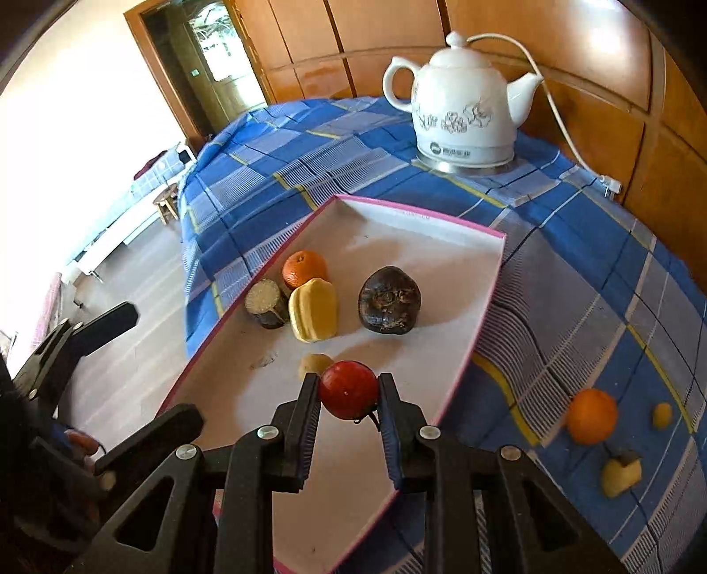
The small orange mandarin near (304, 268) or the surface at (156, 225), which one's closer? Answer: small orange mandarin near (304, 268)
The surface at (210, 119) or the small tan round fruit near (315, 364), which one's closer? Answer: small tan round fruit near (315, 364)
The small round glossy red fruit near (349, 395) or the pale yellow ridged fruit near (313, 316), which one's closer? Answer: small round glossy red fruit
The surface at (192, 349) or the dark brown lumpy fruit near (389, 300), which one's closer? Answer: dark brown lumpy fruit near (389, 300)
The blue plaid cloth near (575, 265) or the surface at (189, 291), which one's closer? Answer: blue plaid cloth near (575, 265)
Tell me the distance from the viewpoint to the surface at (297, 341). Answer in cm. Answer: 22.3
